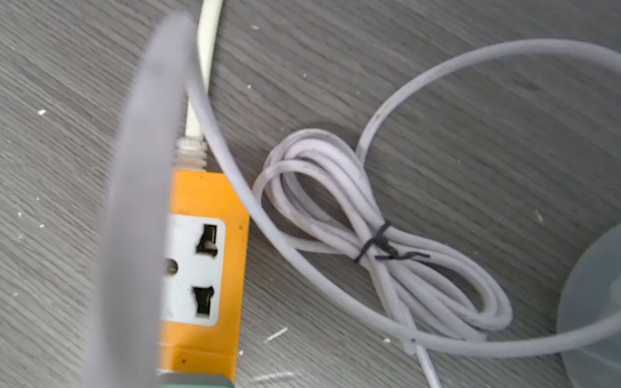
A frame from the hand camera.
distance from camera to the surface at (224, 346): 12.3 cm
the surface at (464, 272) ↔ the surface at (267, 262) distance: 7.1 cm
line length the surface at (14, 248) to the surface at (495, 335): 19.6 cm
